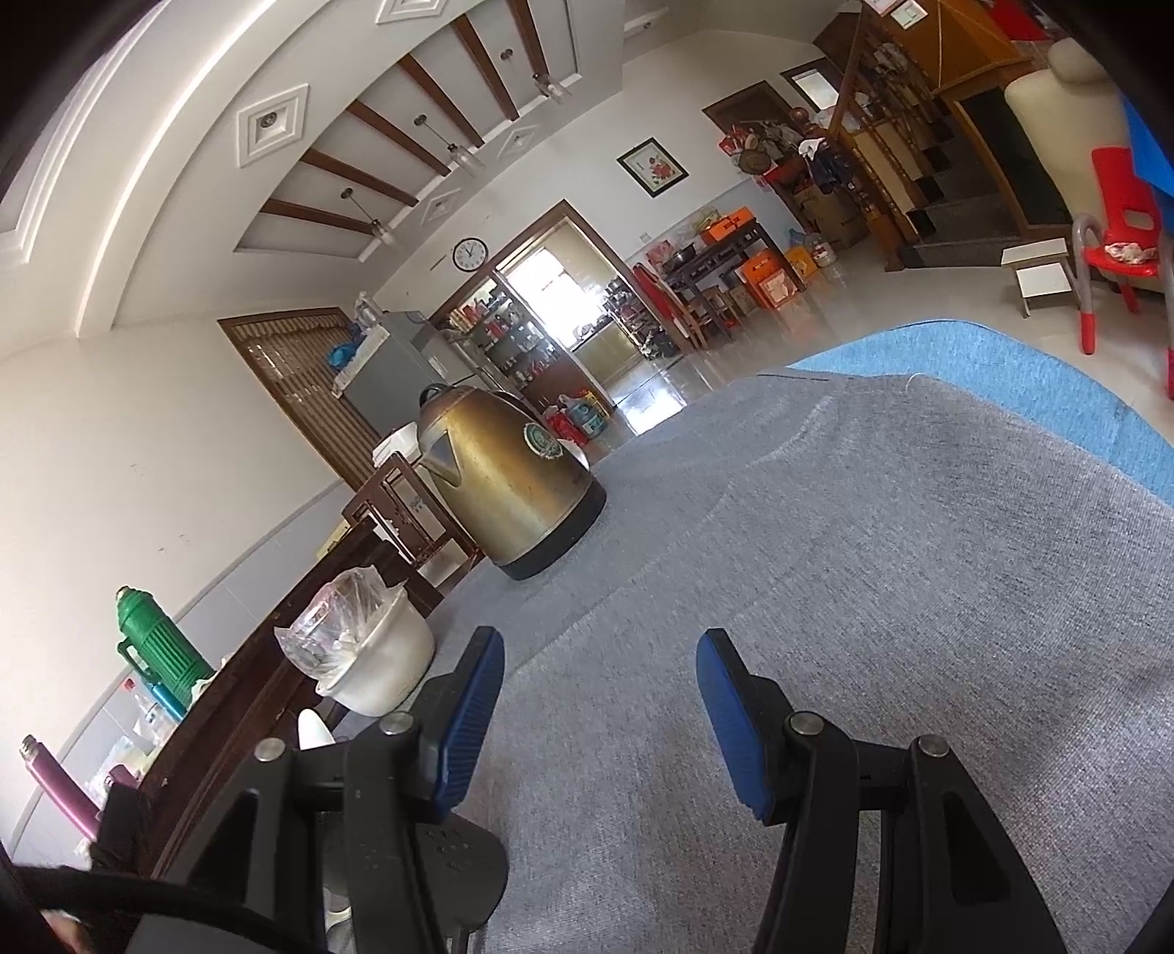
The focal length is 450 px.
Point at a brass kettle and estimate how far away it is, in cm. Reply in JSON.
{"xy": [513, 483], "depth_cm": 45.4}
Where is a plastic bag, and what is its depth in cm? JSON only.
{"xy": [335, 623], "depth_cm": 43.5}
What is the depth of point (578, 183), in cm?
341.2
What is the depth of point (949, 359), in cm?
20.0
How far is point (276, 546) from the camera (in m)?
1.685
